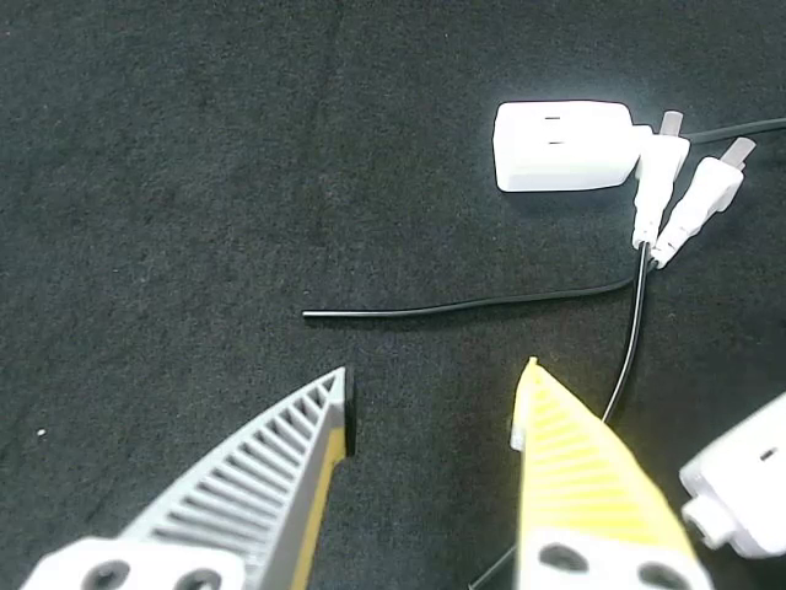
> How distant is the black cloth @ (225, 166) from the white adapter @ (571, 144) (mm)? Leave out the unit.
136
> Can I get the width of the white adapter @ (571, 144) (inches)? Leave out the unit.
1.3
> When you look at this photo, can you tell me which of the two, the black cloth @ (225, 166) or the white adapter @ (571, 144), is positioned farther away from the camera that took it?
black cloth
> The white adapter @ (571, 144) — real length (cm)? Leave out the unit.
5.2
